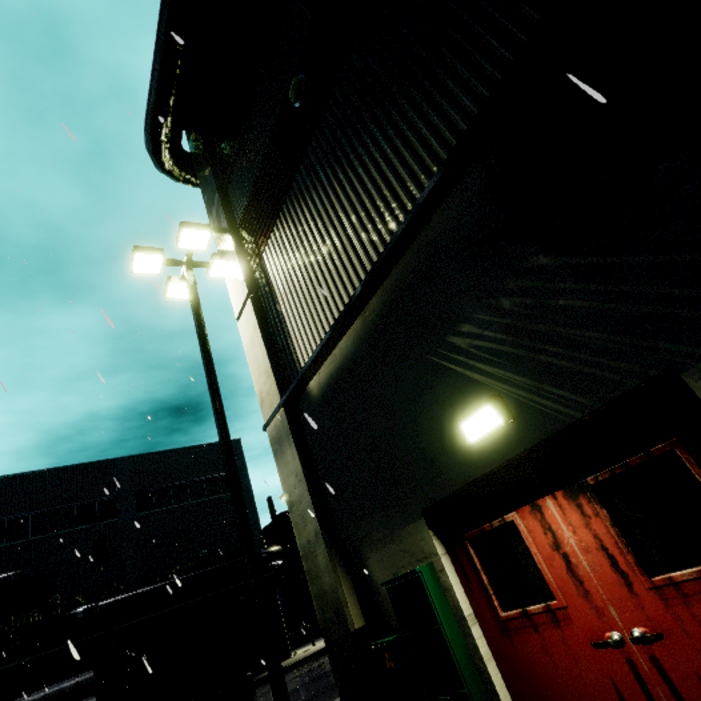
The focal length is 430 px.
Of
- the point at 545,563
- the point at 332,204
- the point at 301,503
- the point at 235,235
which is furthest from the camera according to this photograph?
the point at 235,235

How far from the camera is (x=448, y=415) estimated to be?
4.52 metres

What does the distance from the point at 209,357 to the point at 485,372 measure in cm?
656

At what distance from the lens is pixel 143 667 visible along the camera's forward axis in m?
24.5

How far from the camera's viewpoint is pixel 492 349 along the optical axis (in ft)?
13.2

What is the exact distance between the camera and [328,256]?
6343 mm

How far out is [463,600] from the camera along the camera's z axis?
457 cm

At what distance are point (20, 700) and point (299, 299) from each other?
670 inches

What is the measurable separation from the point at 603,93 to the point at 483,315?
1.95m

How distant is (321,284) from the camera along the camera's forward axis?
6.54 metres

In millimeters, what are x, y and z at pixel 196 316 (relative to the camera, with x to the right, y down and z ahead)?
(-3482, -791, 9512)

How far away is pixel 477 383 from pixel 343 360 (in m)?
2.37

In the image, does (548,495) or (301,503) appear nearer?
(548,495)

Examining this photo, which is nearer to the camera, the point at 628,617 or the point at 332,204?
the point at 628,617

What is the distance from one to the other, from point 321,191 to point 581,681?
20.6 ft

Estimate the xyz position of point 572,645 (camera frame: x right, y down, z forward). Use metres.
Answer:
(1.82, 2.41, 3.69)

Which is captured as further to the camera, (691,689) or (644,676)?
(644,676)

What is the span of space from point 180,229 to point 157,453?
2632 centimetres

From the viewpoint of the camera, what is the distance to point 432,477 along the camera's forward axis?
4766 mm

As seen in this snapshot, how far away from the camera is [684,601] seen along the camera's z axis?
119 inches

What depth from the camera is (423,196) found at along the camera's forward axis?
14.1 ft

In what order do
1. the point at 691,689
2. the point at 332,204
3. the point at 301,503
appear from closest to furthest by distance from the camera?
the point at 691,689 < the point at 332,204 < the point at 301,503

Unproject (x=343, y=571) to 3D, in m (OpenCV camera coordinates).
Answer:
(-0.12, 3.09, 6.20)
